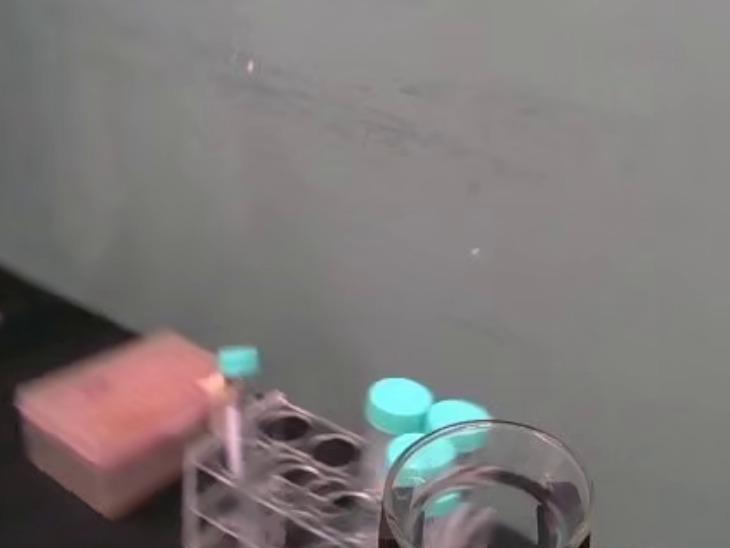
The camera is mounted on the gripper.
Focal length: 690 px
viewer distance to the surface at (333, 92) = 78 cm
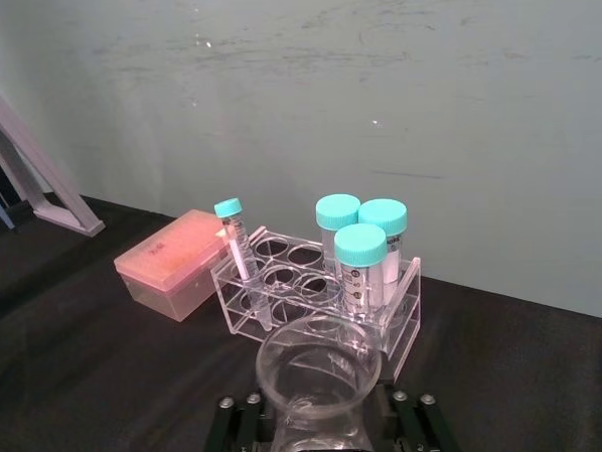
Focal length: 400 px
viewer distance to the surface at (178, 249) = 41 cm
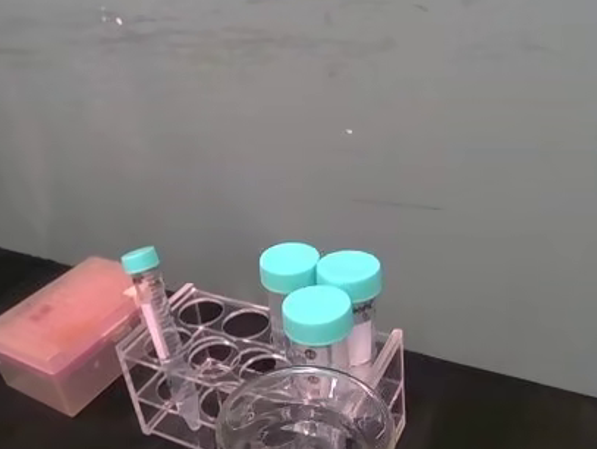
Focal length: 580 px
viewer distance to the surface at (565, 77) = 56 cm
